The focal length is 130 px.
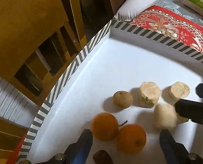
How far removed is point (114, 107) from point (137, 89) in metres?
0.044

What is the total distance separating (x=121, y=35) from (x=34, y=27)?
14.80 inches

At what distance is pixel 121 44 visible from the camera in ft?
0.766

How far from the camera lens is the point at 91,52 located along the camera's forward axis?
212 mm

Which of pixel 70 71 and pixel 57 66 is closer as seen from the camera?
pixel 70 71

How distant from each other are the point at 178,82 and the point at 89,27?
78.5 centimetres

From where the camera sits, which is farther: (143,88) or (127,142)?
(143,88)

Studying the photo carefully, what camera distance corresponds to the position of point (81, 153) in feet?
0.271

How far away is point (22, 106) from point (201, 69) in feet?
2.463

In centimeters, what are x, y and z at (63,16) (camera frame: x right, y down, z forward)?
(-17.9, -29.3, 50.0)

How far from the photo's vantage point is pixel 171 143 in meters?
0.075

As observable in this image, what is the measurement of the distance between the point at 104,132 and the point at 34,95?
0.501 metres

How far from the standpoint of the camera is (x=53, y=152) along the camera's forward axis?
0.492 ft

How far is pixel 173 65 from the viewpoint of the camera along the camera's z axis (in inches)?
7.85

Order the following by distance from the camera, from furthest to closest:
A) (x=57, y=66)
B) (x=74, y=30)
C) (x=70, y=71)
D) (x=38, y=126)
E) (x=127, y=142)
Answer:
(x=57, y=66), (x=74, y=30), (x=70, y=71), (x=38, y=126), (x=127, y=142)

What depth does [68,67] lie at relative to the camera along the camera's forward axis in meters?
0.170

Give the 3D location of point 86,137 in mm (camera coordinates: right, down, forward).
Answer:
(-14, 45, 98)

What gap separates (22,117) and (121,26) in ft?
2.258

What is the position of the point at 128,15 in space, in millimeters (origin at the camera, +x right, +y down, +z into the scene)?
(130, -373, 628)

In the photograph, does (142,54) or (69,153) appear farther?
(142,54)

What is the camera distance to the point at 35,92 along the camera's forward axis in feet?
2.070

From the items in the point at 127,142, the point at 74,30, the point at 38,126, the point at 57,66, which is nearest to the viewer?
the point at 127,142

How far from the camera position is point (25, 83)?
56.3cm
